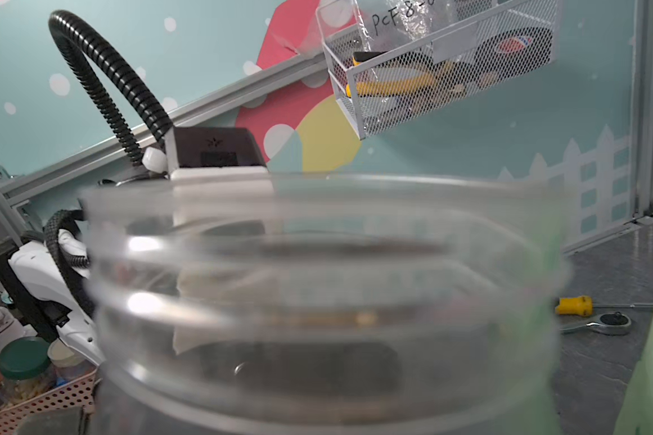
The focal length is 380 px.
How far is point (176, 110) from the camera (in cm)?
55.9
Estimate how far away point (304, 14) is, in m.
0.539
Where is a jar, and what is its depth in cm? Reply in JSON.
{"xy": [24, 363], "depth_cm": 67.9}
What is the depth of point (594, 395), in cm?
43.4
